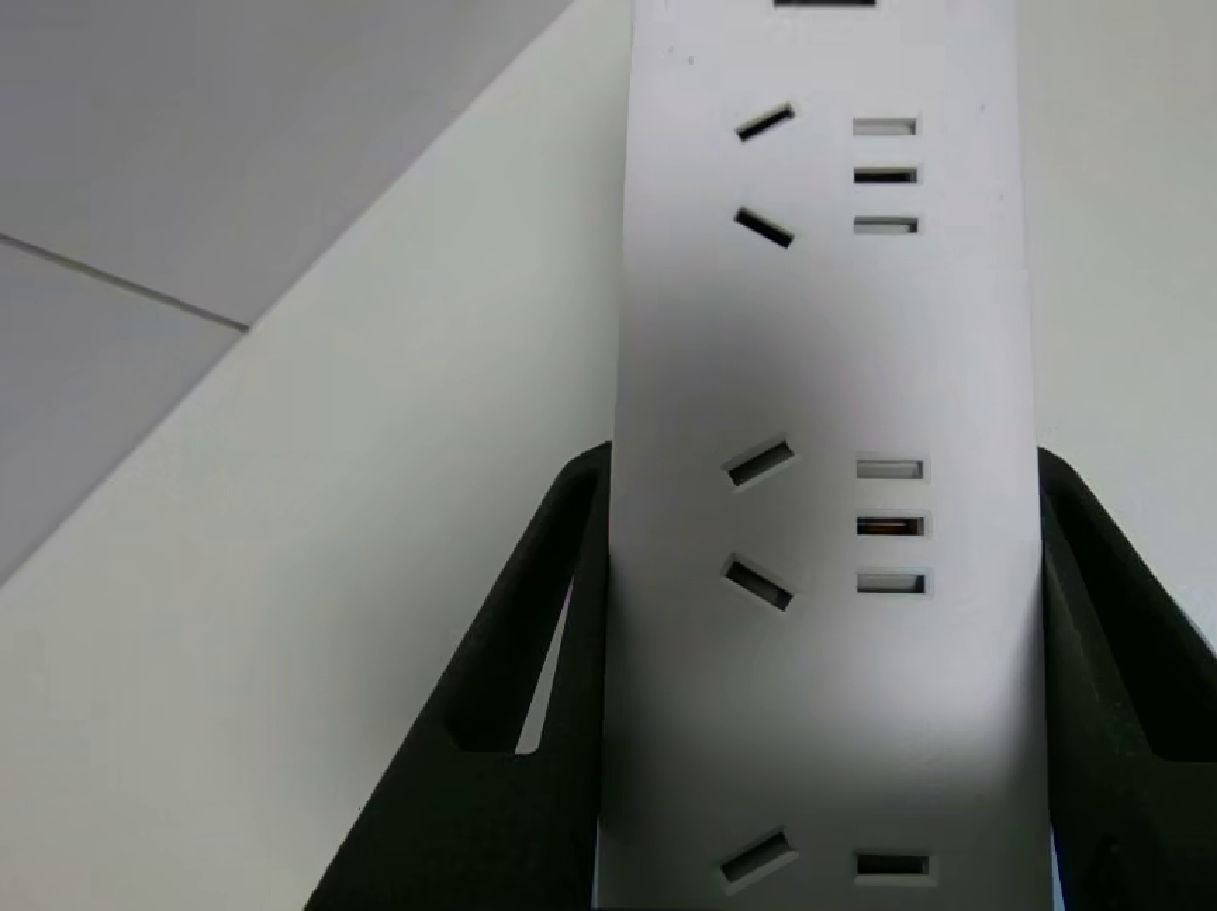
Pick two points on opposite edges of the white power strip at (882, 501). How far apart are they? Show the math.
Physical size: about 5.1 cm
Endpoints: (612, 501), (1036, 501)
Size in pixels = 1036 - 612 = 424 px
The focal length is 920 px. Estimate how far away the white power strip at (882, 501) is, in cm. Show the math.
Distance = focal length * physical size / size in pixels = 920 * 5.1 / 424 = 11.1 cm
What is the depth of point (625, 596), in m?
0.110
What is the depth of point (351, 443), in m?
0.361
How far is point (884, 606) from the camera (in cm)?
10.7
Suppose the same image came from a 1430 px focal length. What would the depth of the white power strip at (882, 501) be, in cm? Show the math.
Distance = focal length * physical size / size in pixels = 1430 * 5.1 / 424 = 17.2 cm
